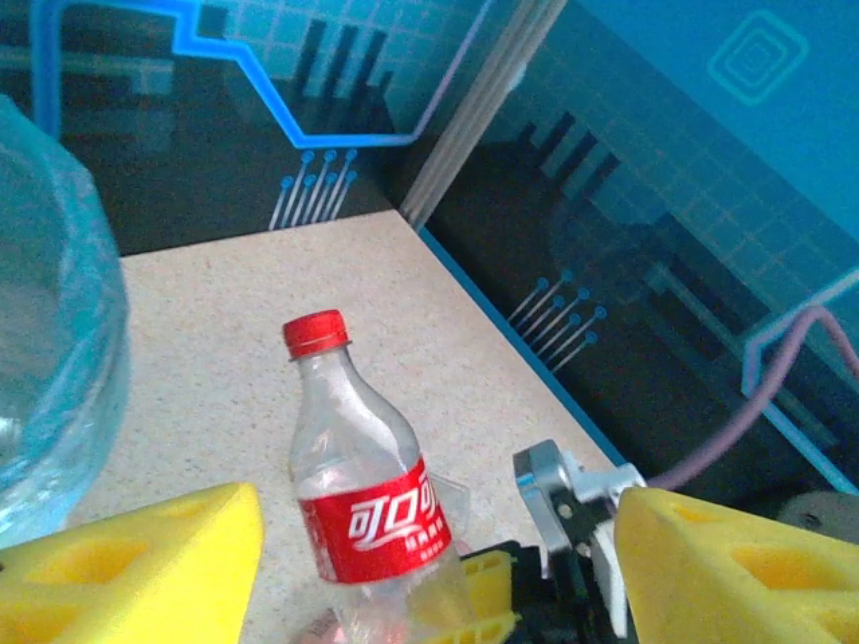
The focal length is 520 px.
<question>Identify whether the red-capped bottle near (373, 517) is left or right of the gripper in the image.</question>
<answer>left</answer>
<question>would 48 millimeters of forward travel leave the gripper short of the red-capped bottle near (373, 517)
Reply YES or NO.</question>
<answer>YES.</answer>
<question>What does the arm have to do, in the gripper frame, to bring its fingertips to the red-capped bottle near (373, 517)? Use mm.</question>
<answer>left by 28, down by 114, forward by 103</answer>
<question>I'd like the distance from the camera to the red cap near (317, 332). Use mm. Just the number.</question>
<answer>245</answer>
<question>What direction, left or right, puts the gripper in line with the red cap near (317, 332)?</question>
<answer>left</answer>
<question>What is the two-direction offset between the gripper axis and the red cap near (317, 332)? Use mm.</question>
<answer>left by 57, down by 43</answer>
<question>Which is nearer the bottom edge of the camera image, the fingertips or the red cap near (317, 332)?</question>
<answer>The fingertips.</answer>
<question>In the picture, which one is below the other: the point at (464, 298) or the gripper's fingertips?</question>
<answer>The gripper's fingertips.</answer>
